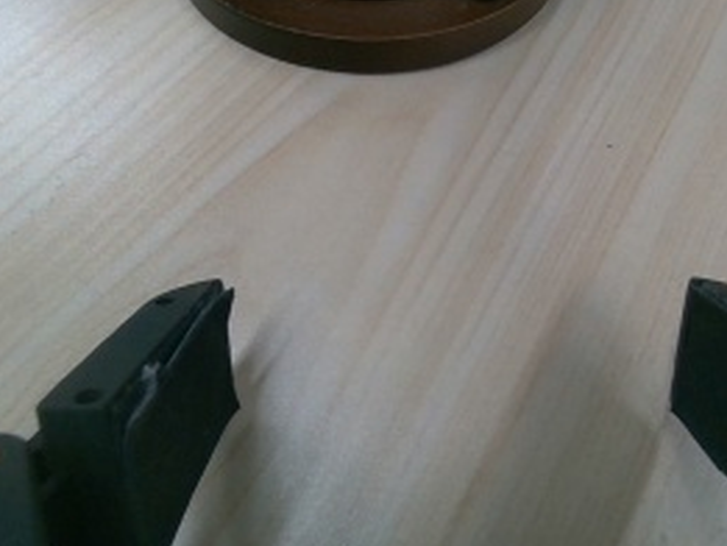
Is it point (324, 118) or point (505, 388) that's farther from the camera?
point (324, 118)
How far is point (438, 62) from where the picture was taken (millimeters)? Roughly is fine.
about 144 mm
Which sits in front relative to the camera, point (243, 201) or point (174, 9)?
point (243, 201)
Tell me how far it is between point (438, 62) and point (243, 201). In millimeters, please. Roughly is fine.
about 58 mm
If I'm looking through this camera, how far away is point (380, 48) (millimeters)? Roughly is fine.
about 137 mm
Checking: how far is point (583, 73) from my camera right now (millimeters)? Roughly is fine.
about 145 mm
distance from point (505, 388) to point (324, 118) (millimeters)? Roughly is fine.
about 73 mm
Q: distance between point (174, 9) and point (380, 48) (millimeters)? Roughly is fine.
about 58 mm
